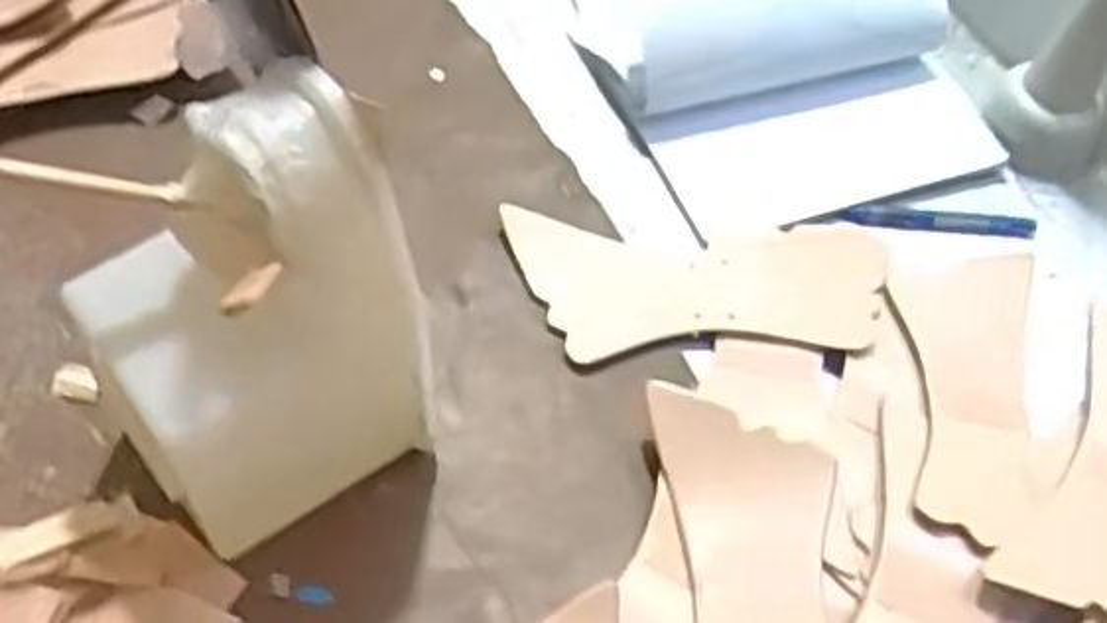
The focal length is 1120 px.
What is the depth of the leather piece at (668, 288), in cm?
61.4
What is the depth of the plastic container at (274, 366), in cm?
46.6
